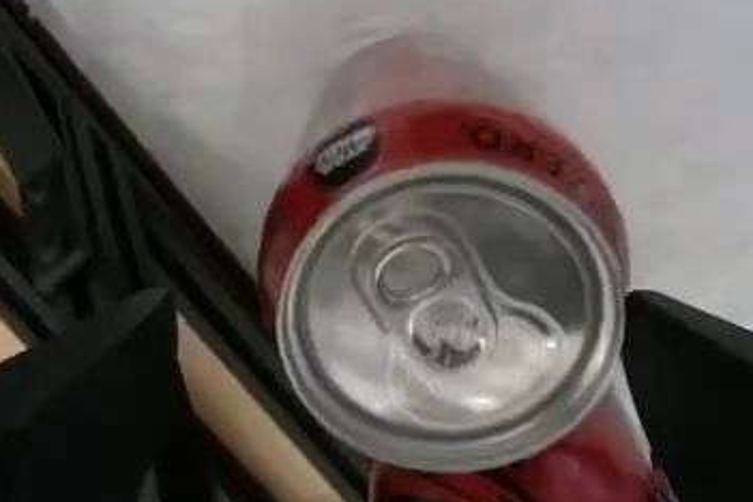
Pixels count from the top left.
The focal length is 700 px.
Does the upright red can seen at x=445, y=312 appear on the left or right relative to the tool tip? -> right
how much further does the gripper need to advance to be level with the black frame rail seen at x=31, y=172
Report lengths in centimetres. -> 9 centimetres
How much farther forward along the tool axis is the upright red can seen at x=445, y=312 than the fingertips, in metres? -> 0.01 metres
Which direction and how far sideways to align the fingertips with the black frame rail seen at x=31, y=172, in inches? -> left: 4 inches
